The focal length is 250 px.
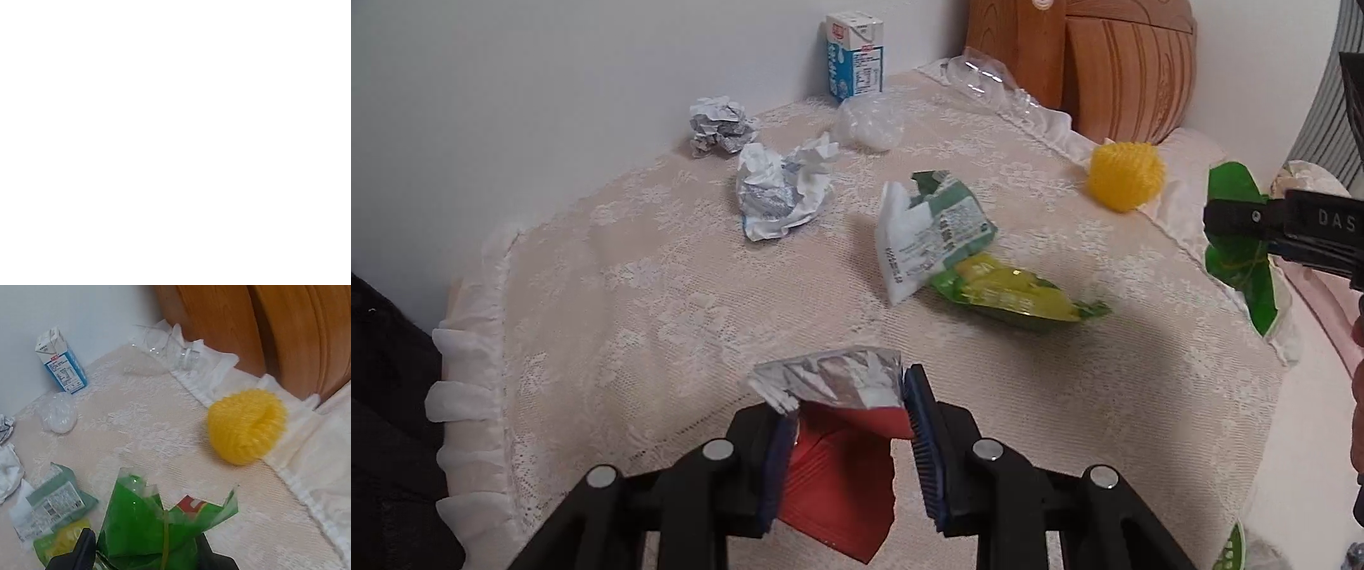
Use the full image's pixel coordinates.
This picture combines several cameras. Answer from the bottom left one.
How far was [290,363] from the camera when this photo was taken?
46.7 cm

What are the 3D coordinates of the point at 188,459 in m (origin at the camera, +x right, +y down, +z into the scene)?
(0.014, 0.033, 0.261)

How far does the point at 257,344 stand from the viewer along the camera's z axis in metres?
0.457

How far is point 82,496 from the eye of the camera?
241 millimetres

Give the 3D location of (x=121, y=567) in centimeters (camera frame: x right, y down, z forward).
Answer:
(-2.1, 5.6, 9.0)

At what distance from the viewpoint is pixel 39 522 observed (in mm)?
226

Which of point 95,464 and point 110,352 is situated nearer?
point 95,464

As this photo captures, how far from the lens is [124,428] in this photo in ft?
1.039

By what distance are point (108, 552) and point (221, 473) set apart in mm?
163

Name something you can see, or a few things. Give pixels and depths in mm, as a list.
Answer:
- crumpled green plastic bag (158, 558): 87 mm
- wooden headboard (307, 291): 428 mm

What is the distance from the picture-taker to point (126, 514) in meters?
0.096

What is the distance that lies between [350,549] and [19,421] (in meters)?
0.504

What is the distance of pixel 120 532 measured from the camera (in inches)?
3.70

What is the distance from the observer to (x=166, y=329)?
435 millimetres

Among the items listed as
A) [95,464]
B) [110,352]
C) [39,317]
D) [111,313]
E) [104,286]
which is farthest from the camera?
[110,352]

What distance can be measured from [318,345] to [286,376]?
13.2cm

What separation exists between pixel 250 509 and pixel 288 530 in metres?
0.039

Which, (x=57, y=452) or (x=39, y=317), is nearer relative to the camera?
(x=57, y=452)
